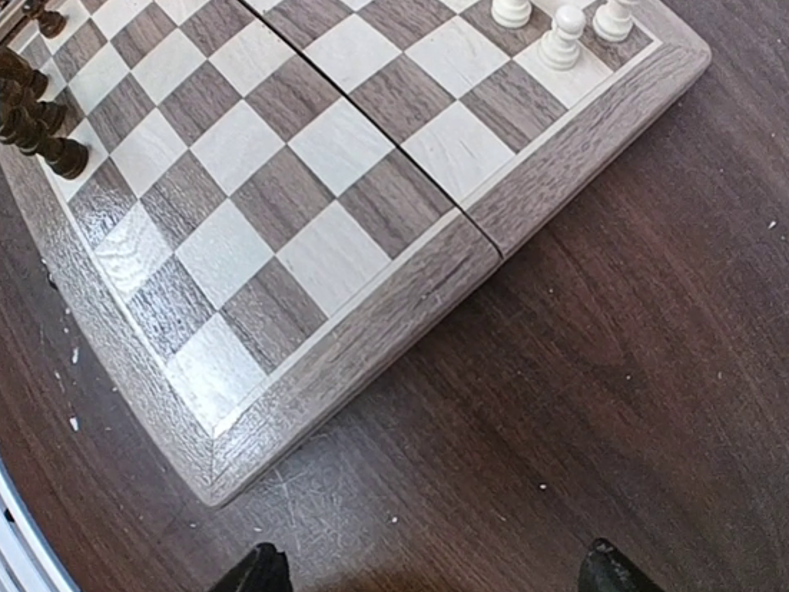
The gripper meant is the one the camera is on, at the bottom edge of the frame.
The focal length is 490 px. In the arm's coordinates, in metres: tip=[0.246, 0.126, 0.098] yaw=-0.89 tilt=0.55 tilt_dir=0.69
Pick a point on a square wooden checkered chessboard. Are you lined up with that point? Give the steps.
Square wooden checkered chessboard: pixel (320, 161)
Spot straight below the gripper: (433, 480)
Error right in the image ~ -0.038 m
Error up in the image ~ 0.118 m
Image right, in the arm's axes = (cos(yaw), sin(yaw)) = (cos(-0.89), sin(-0.89)) = (0.629, -0.777)
Image up, in the arm's axes = (-sin(yaw), cos(yaw)) = (0.777, 0.629)
Move = error right * image right + error up * image up = -0.038 * (0.629, -0.777) + 0.118 * (0.777, 0.629) = (0.068, 0.104) m
Goal = tip + move = (0.246, 0.126) + (0.068, 0.104) = (0.314, 0.230) m
Length of the move = sqrt(0.068**2 + 0.104**2) = 0.124 m
Lined up (within 0.02 m)? 0.124 >= 0.02, so no
